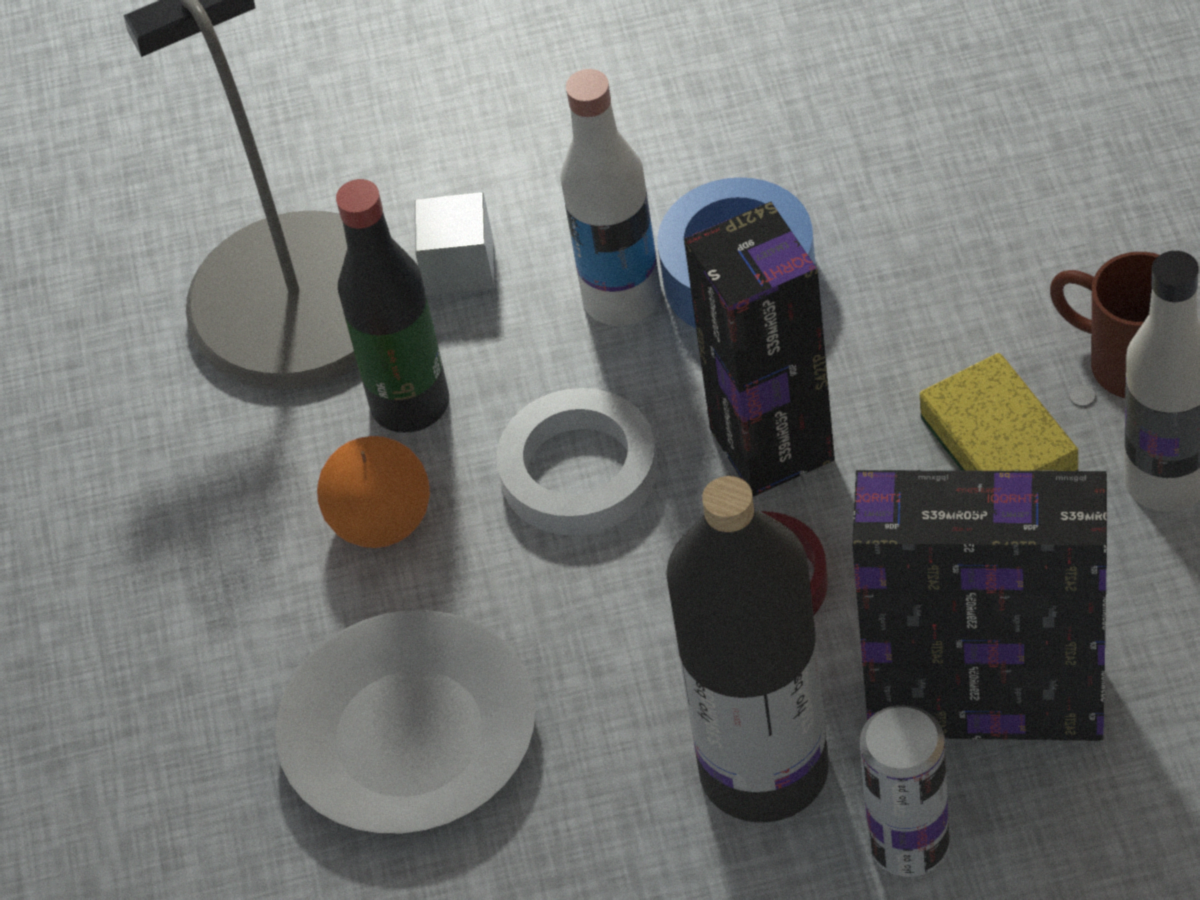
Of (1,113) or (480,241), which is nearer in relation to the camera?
(480,241)

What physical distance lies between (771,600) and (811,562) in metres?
0.312

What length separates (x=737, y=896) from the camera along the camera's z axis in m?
2.215

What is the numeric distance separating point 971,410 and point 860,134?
30.6 centimetres

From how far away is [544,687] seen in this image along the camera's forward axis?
7.641 ft

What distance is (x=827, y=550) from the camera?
237.2 cm

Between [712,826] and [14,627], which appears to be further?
[14,627]

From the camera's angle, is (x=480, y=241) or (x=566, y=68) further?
(x=566, y=68)

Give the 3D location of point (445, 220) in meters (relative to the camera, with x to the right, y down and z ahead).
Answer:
(-0.116, -0.172, 2.524)

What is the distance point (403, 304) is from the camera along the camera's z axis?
7.764 feet

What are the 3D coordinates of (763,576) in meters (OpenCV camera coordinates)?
(0.099, 0.077, 2.050)

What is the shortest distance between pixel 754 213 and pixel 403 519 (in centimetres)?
33.3

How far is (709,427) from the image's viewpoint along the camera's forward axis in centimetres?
244.7

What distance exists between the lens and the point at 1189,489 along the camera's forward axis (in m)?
2.343

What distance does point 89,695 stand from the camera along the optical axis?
236.6cm

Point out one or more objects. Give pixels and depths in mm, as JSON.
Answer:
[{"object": "coin", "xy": [1082, 395], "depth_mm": 2425}, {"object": "can", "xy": [905, 790], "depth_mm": 2117}]

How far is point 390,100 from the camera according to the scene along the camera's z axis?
105.35 inches

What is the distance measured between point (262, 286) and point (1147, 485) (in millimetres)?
685
